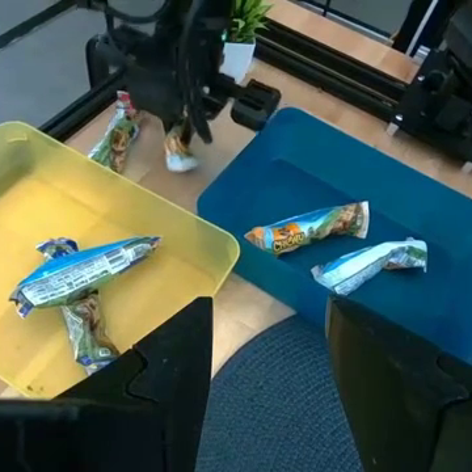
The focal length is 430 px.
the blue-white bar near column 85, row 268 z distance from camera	14.1 inches
